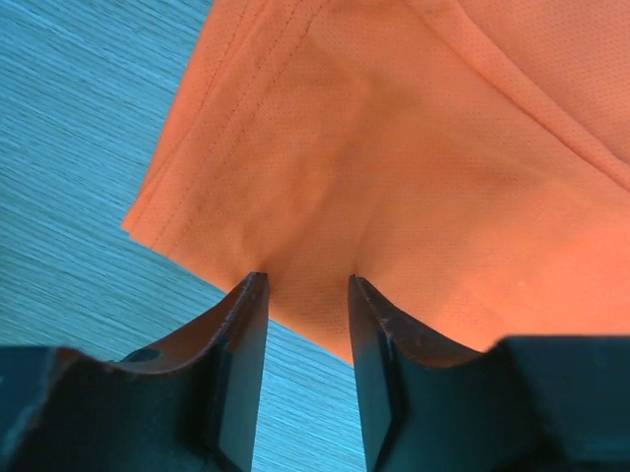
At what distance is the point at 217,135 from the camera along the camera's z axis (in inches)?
5.47

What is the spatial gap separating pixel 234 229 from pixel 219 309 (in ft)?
0.173

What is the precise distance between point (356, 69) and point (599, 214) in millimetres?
101

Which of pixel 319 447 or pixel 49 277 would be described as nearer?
pixel 49 277

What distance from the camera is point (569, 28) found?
11.9 centimetres

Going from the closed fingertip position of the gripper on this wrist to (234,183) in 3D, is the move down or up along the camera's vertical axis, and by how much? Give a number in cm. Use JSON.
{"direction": "up", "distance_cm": 3.9}

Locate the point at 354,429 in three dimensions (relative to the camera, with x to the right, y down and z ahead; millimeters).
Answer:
(19, 94, 190)

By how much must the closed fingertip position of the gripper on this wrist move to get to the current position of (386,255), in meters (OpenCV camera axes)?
(0.031, -0.012, 0.004)

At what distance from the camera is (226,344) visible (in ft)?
0.267

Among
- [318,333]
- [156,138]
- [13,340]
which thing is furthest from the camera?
[13,340]

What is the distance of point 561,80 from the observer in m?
0.124

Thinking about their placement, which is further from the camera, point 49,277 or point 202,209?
point 49,277

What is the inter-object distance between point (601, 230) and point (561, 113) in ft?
0.153

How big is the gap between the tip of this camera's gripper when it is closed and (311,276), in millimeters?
9

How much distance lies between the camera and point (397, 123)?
0.442 ft

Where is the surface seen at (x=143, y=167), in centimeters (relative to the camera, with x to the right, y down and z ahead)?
(-6.8, -2.8, 15.1)

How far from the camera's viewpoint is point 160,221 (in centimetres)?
15.1

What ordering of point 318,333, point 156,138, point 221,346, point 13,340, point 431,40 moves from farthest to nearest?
point 13,340
point 318,333
point 156,138
point 431,40
point 221,346

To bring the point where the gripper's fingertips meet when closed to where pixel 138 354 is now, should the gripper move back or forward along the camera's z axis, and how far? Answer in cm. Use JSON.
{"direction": "back", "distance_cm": 7.5}

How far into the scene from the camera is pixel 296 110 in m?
0.135

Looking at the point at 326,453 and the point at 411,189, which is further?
the point at 326,453

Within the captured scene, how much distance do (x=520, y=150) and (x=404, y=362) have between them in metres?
0.101

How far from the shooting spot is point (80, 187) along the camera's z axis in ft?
0.513

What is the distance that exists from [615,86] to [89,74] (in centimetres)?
18.0

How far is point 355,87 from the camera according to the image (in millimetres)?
132

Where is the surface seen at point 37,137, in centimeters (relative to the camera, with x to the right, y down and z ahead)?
(-10.9, -4.0, 15.0)

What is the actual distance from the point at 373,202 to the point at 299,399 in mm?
105
